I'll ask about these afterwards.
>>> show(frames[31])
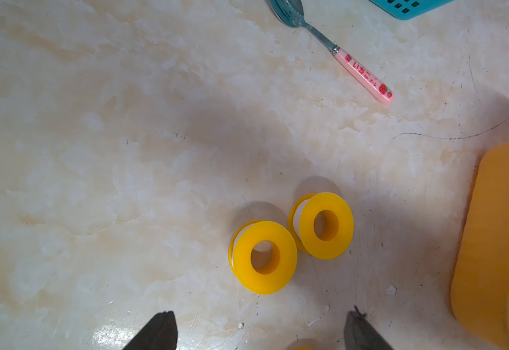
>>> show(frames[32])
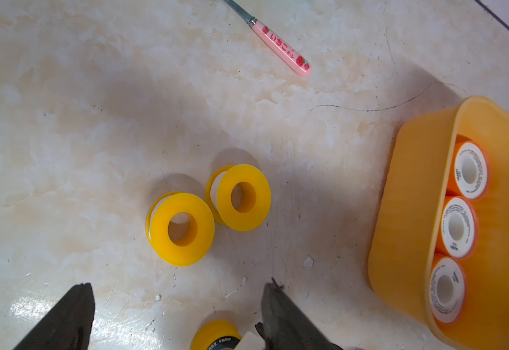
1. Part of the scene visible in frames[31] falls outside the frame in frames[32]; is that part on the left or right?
left
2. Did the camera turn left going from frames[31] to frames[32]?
no
